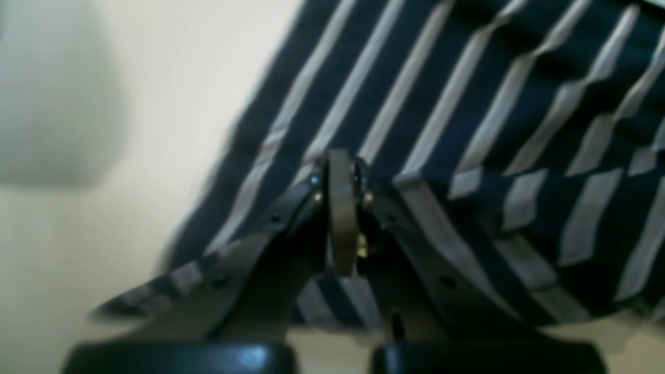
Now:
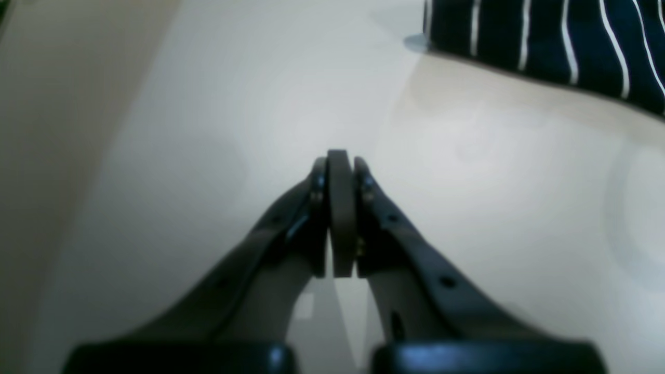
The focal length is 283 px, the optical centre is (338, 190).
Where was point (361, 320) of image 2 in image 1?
out of view
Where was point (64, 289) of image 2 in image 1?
out of view
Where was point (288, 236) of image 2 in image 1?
on the gripper
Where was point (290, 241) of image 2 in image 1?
on the gripper
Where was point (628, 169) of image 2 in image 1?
out of view
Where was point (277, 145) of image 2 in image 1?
out of view
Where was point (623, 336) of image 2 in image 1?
out of view
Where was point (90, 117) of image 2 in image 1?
out of view
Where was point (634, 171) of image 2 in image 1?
out of view
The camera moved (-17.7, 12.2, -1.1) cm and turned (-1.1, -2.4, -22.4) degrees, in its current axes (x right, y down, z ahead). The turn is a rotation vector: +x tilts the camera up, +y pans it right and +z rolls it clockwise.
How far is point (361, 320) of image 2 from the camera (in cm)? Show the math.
Match in image 1: out of view, so can't triangulate
Depth by eye ≈ 17.0 cm
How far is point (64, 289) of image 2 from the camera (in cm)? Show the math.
Match in image 1: out of view, so can't triangulate
Depth by eye ≈ 21.1 cm
